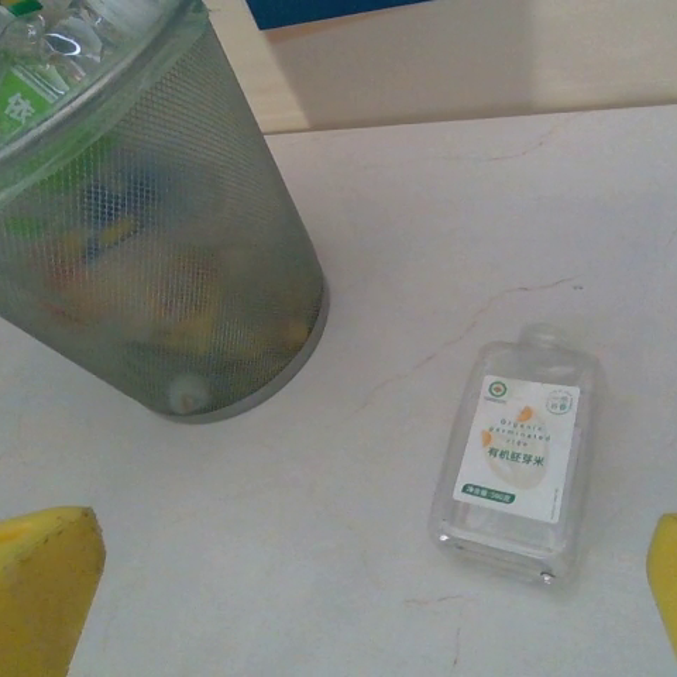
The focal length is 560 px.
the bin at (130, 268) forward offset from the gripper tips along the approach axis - 238 millimetres
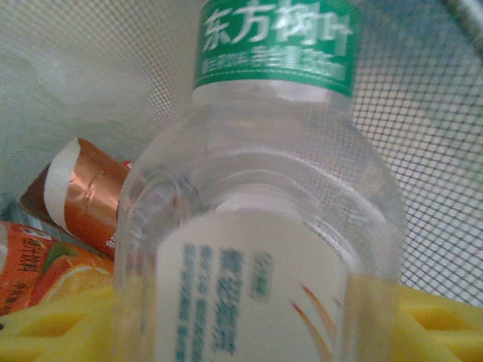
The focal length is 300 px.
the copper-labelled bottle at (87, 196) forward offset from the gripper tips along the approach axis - 84 millimetres
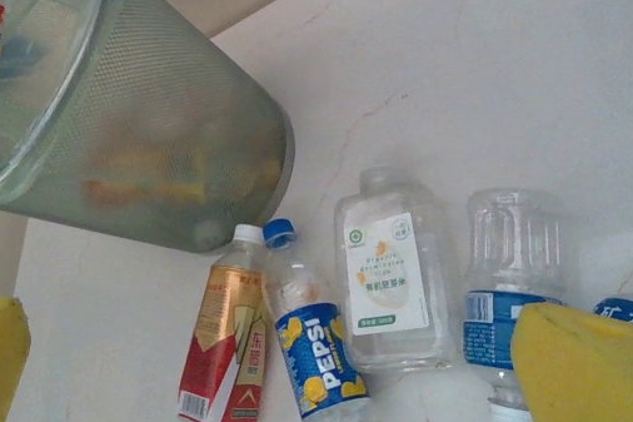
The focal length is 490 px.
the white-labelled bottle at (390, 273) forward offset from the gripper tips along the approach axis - 226 millimetres
